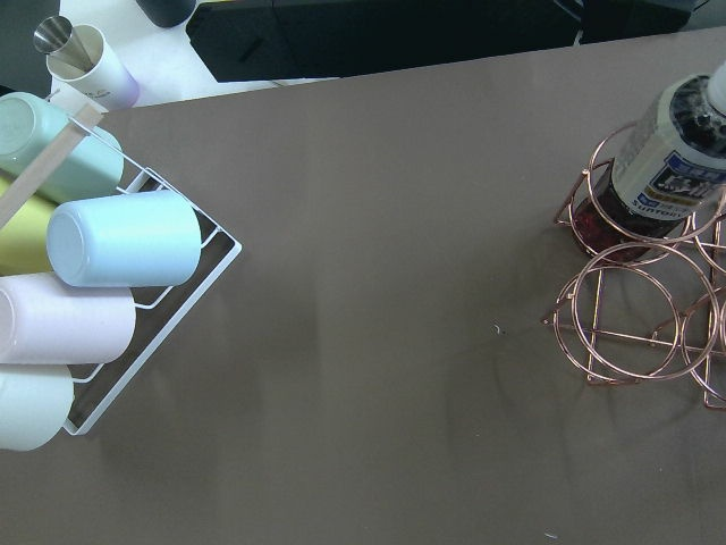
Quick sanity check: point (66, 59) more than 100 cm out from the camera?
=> No.
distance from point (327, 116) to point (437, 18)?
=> About 13.8 cm.
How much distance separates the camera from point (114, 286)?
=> About 38.3 cm.
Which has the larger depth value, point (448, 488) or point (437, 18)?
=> Point (437, 18).
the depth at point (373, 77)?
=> About 52.4 cm.
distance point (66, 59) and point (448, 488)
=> About 61.5 cm.
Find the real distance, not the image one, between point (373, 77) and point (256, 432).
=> About 35.5 cm.
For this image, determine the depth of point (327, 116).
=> About 52.2 cm.
